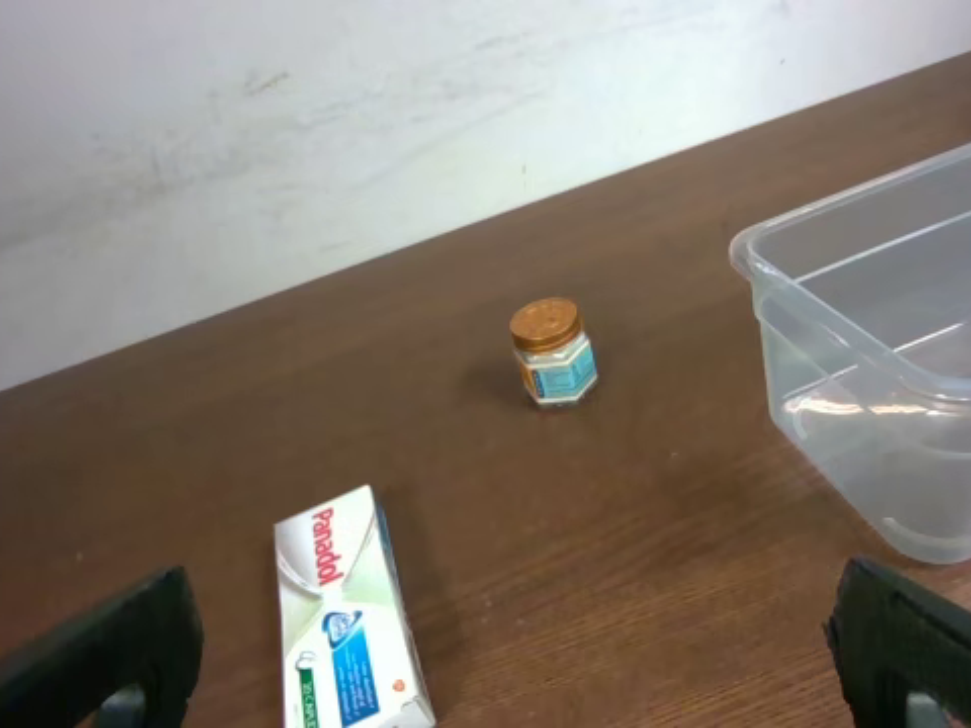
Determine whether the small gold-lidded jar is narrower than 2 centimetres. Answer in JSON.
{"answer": false}
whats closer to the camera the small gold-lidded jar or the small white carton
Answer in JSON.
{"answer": "small white carton"}
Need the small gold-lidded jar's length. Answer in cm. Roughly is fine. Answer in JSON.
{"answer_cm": 6}
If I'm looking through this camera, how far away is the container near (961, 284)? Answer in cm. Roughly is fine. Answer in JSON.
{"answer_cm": 33}
